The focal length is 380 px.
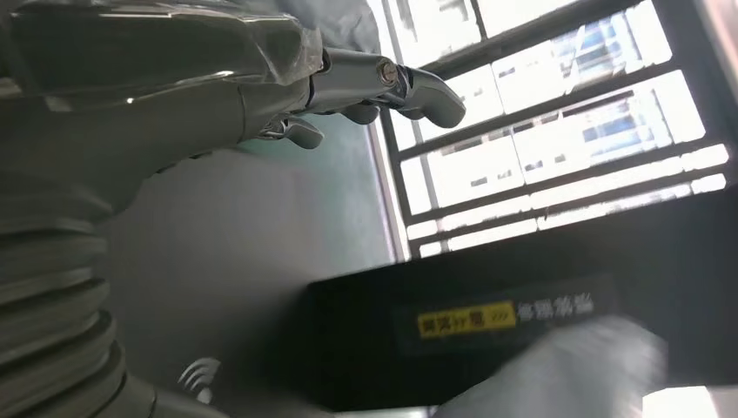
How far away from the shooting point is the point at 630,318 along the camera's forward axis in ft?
0.85

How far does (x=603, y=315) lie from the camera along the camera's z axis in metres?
0.27
